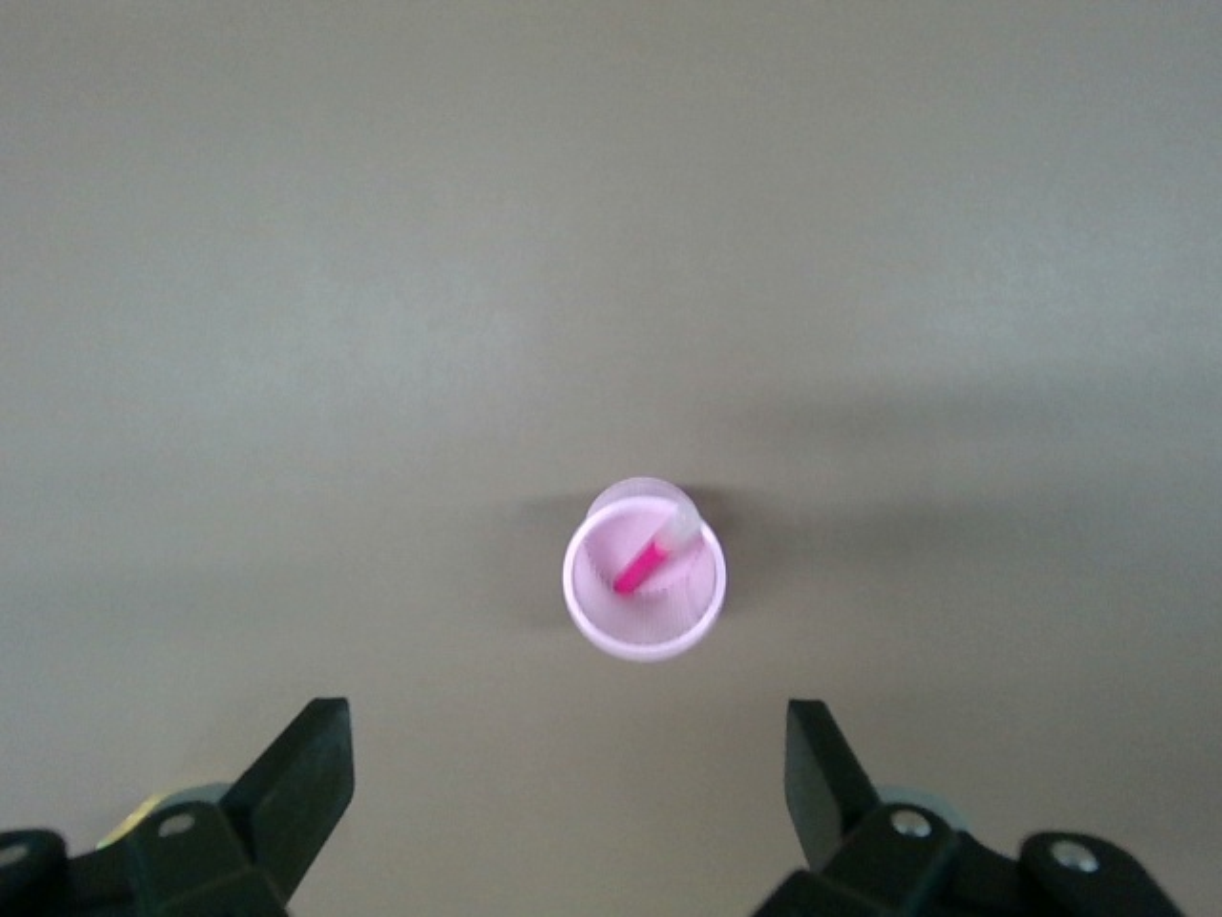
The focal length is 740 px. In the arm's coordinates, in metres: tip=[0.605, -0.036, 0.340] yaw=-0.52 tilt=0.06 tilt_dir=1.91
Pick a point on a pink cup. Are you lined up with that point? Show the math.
Pink cup: at (646, 625)
Going straight down, the gripper lands at: (625, 533)
Offset right in the image: about 0.014 m
Offset up in the image: about -0.050 m
Image right, in the arm's axes = (cos(yaw), sin(yaw)) = (cos(-0.52), sin(-0.52)) = (0.868, -0.497)
Image up, in the arm's axes = (-sin(yaw), cos(yaw)) = (0.497, 0.868)
Move = offset right * image right + offset up * image up = 0.014 * (0.868, -0.497) + (-0.050) * (0.497, 0.868) = (-0.013, -0.050) m
New position = tip + move = (0.605, -0.036) + (-0.013, -0.050) = (0.592, -0.086) m
Distance to move = sqrt((-0.013)^2 + (-0.050)^2) = 0.052 m
Lined up (within 0.02 m)? 0.052 >= 0.02, so no
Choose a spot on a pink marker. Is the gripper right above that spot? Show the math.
Pink marker: at (680, 530)
Going straight down, the gripper lands at: (625, 533)
Offset right in the image: about 0.034 m
Offset up in the image: about 0.015 m
Image right, in the arm's axes = (cos(yaw), sin(yaw)) = (cos(-0.52), sin(-0.52)) = (0.868, -0.497)
Image up, in the arm's axes = (-sin(yaw), cos(yaw)) = (0.497, 0.868)
Move = offset right * image right + offset up * image up = 0.034 * (0.868, -0.497) + 0.015 * (0.497, 0.868) = (0.037, -0.004) m
New position = tip + move = (0.605, -0.036) + (0.037, -0.004) = (0.642, -0.040) m
Distance to move = sqrt(0.037^2 + (-0.004)^2) = 0.037 m
Lined up (within 0.02 m)? 0.037 >= 0.02, so no
